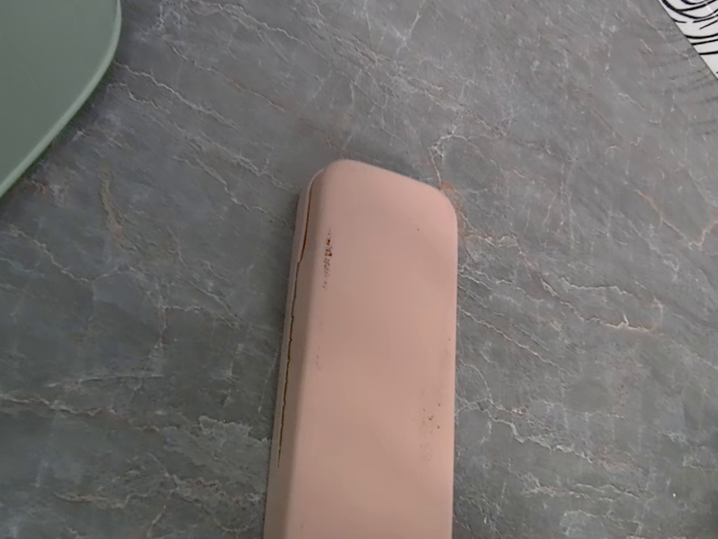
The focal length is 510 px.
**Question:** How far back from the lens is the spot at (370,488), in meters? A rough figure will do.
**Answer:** Around 0.19 meters.

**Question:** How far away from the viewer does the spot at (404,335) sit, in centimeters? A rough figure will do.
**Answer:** Around 21 centimeters.

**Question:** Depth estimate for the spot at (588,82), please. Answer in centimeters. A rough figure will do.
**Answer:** Around 35 centimeters.

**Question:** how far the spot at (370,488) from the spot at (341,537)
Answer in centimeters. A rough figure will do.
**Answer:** Around 2 centimeters.

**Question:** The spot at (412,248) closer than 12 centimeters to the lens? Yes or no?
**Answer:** No.

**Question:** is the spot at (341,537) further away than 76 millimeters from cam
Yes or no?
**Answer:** Yes.

